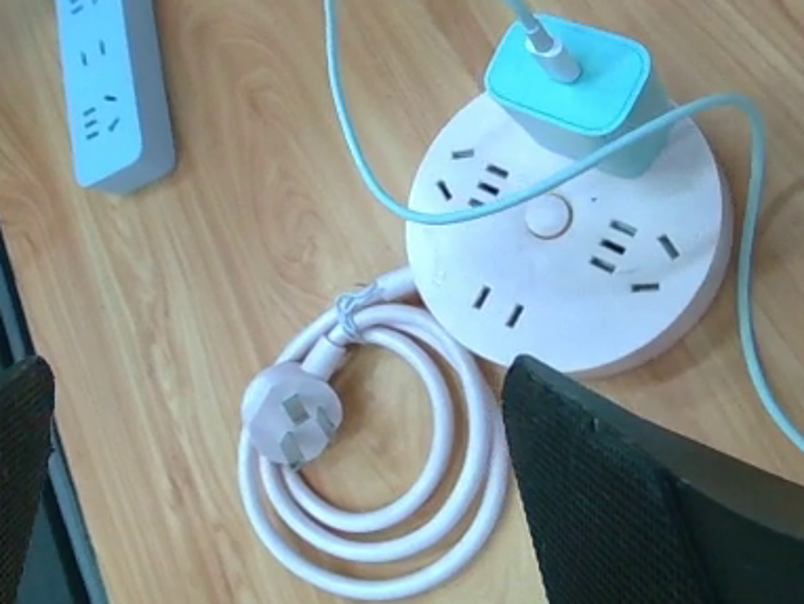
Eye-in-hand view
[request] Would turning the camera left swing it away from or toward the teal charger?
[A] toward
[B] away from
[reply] B
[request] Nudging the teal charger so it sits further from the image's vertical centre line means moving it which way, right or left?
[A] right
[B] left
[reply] A
